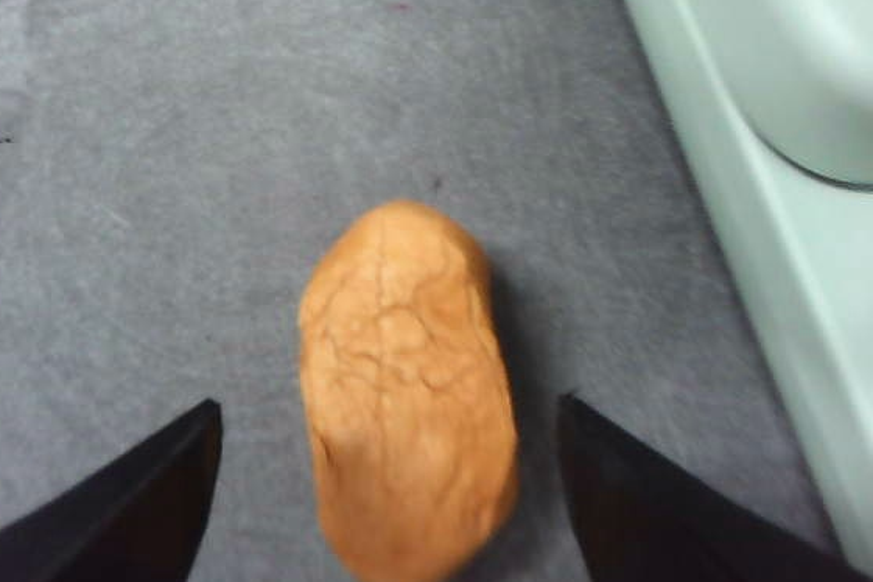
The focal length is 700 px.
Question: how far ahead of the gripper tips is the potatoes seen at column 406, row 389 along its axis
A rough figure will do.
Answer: Around 3 centimeters to go.

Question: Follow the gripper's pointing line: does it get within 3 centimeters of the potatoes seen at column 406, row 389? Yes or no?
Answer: Yes

